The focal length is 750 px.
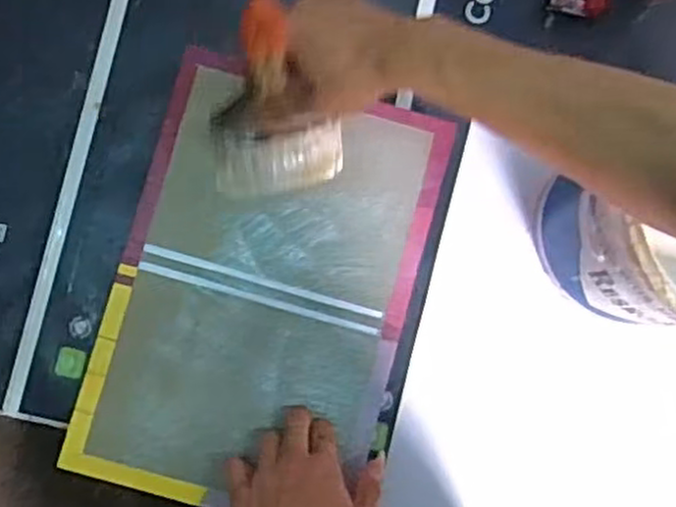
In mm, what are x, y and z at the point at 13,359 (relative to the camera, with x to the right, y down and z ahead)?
(-296, 97, 659)

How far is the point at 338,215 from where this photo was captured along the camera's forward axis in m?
0.616

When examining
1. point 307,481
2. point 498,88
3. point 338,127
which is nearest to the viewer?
point 498,88

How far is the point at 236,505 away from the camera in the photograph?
1.680 feet

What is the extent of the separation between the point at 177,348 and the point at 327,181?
0.606ft

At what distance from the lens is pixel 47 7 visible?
0.691 meters

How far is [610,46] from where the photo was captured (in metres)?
0.766

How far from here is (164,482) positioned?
1.919ft

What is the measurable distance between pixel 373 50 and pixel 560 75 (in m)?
0.113

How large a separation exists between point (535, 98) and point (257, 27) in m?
0.168

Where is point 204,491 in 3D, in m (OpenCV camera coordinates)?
(-0.106, 0.189, 0.586)

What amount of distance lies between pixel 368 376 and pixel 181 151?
0.787ft

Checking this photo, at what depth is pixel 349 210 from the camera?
2.023 ft

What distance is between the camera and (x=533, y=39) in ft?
2.407

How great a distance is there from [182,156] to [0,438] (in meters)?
1.068

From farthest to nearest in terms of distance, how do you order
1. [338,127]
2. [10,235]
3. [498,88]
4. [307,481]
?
[10,235], [338,127], [307,481], [498,88]

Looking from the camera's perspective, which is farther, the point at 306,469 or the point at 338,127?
the point at 338,127

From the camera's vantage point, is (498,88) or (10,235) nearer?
(498,88)

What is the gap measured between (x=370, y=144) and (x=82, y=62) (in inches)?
11.45

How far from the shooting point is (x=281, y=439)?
0.558 metres

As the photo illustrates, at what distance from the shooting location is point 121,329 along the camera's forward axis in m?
0.596

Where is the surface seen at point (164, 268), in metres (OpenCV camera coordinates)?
(-0.143, 0.012, 0.603)

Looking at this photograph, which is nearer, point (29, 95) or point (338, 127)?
point (338, 127)
